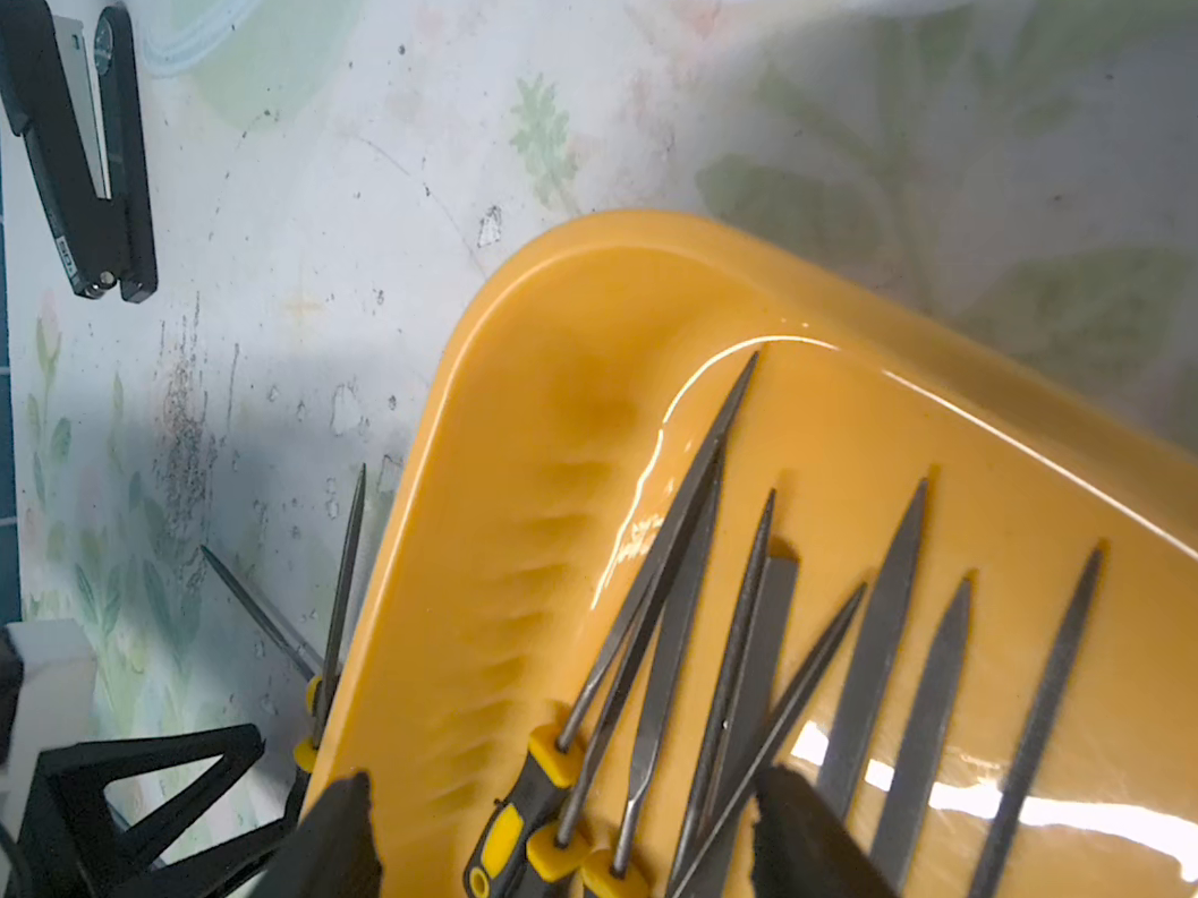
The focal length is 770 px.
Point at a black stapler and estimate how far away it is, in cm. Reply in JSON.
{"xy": [52, 74], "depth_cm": 39.5}
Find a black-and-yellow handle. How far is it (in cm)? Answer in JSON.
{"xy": [528, 810], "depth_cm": 21.1}
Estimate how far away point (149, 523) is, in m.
0.428
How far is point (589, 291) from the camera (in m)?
0.144
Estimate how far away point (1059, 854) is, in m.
0.138
